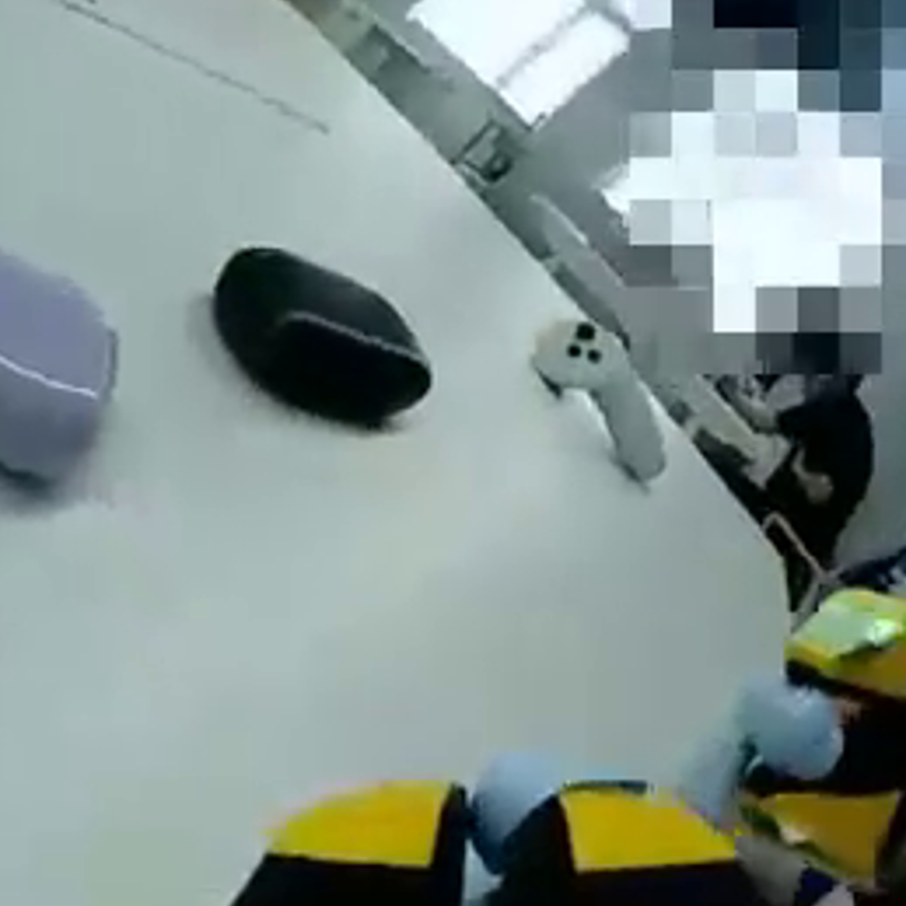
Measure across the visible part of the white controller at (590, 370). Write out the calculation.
Physical size ~ 12.7 cm
Endpoints: (548, 325), (667, 454)
Apparent size = sqrt((667 - 548)**2 + (454 - 325)**2) = 176 px
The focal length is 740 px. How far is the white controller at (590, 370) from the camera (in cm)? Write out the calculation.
Depth = focal length * physical size / apparent size = 740 * 12.7 / 176 = 53.4 cm
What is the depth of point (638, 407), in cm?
52.5
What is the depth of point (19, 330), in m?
0.119
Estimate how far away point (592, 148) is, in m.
4.682
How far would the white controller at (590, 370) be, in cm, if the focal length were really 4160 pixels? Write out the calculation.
Depth = focal length * physical size / apparent size = 4160 * 12.7 / 176 = 300.2 cm
